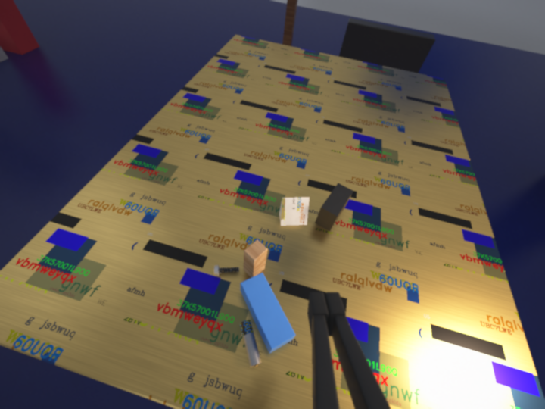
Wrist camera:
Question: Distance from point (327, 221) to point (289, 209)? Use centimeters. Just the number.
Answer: 6.5

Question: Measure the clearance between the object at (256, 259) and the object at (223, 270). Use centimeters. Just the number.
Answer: 0.6

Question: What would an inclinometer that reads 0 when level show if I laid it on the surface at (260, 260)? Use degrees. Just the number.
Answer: 89

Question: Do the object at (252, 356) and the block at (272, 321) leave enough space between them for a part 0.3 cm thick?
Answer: yes

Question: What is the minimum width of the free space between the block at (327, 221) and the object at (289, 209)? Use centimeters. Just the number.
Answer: 1.5

